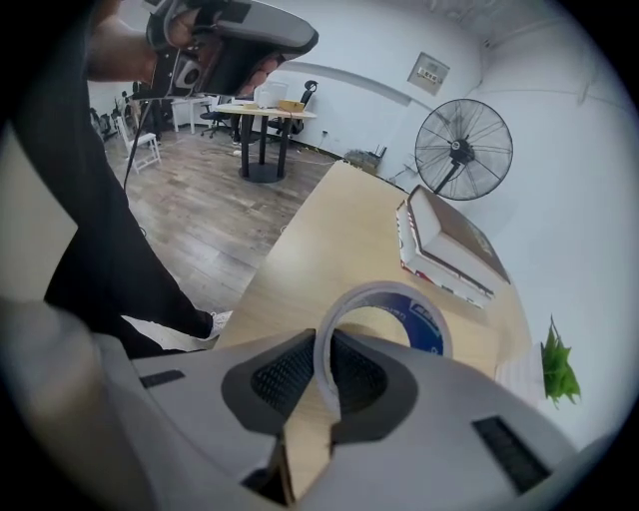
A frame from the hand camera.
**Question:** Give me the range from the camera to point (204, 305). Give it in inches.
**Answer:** 27.5

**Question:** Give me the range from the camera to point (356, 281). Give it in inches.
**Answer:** 7.0

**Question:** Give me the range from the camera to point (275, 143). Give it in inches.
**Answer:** 85.0

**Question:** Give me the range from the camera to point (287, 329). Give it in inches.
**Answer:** 5.0

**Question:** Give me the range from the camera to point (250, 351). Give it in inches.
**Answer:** 2.6

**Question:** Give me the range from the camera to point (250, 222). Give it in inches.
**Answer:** 44.1

